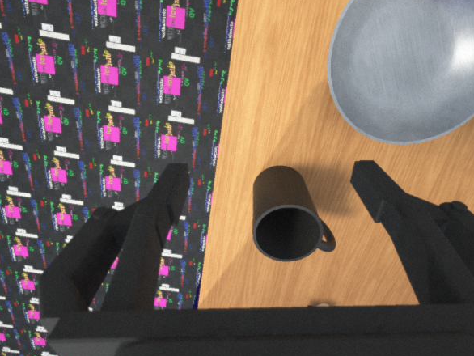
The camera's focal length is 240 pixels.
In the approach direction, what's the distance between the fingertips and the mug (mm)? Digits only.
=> 107
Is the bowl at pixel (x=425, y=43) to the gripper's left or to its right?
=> right
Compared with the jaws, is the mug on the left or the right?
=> right
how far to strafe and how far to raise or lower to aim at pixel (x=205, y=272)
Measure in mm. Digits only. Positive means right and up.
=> -75, -266
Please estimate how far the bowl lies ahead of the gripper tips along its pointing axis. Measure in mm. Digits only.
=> 159
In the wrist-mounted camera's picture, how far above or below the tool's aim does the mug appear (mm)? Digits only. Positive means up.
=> -152
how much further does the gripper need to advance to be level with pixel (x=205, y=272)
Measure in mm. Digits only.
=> 122
